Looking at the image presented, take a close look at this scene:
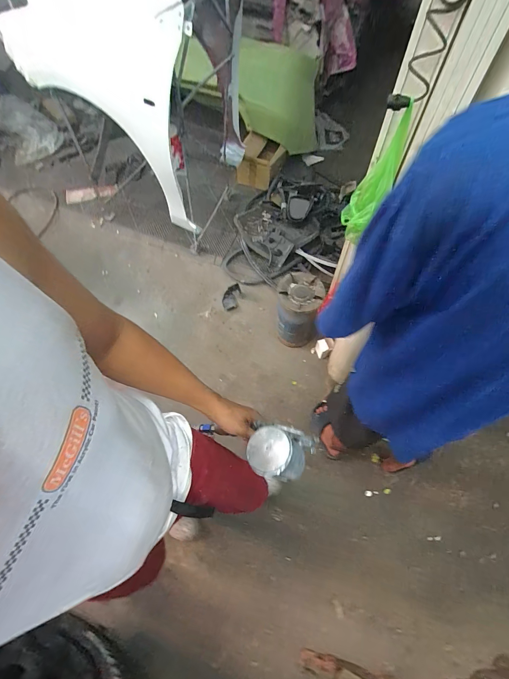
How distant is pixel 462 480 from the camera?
4.241 ft

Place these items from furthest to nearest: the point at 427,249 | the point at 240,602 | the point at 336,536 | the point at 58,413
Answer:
the point at 336,536
the point at 240,602
the point at 427,249
the point at 58,413

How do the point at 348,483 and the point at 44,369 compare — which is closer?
the point at 44,369

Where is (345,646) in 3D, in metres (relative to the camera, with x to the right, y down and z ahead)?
(0.351, 1.178, 0.996)

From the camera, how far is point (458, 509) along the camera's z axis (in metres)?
1.233

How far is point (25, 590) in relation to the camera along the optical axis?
24.8cm

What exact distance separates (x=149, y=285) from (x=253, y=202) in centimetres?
81.5

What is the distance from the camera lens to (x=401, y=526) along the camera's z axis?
3.997 ft

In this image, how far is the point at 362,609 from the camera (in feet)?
3.471

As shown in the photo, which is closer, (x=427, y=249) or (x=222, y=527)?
(x=427, y=249)

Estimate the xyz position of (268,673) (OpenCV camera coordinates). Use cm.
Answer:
(5.3, 123.6, 96.5)

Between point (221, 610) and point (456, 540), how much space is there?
40.70 inches

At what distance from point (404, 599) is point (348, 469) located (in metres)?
0.548

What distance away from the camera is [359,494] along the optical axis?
129.4 cm

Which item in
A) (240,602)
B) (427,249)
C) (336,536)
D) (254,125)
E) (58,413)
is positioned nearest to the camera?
(58,413)

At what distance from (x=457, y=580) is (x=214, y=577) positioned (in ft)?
3.320

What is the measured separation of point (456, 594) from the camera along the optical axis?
1072 millimetres

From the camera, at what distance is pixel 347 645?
0.996 meters

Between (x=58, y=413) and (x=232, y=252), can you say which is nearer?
(x=58, y=413)

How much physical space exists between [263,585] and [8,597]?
1.204m

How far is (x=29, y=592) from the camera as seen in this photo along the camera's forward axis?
252 millimetres

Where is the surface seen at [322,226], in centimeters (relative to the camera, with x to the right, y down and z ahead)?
(41.9, -63.7, 189.3)

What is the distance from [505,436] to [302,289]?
4.112 ft
